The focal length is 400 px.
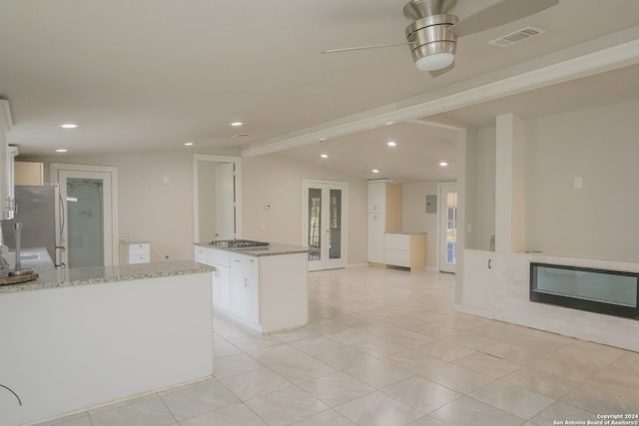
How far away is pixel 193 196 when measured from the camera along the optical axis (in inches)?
273

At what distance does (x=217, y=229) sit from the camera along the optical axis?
8.27 meters

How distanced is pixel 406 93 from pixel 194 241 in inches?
184

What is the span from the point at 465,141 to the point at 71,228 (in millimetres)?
5803

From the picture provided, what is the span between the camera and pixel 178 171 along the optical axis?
6.80 metres

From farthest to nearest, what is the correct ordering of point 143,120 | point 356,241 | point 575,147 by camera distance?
point 356,241, point 575,147, point 143,120

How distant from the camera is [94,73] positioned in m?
2.30

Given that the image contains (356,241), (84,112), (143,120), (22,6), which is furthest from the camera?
(356,241)

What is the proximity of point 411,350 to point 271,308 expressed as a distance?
1.57 m

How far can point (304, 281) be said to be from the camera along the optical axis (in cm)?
468

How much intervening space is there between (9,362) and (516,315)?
4.79 metres

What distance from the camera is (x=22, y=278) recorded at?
259 centimetres

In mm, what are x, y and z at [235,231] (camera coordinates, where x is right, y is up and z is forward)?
(-1612, -363, 7582)

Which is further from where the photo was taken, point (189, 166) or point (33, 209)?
point (189, 166)

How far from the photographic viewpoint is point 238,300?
15.7 feet

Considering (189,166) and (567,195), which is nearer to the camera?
(567,195)

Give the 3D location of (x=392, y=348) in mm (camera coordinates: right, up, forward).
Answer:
(716, -1326, 3873)

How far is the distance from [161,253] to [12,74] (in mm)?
4786

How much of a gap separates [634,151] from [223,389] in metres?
4.69

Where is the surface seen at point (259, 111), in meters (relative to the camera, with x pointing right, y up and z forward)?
(-0.61, 1.04, 4.04)

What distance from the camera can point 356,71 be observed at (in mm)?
2939

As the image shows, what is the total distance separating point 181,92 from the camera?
2.92m

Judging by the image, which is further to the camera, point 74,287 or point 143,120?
point 143,120
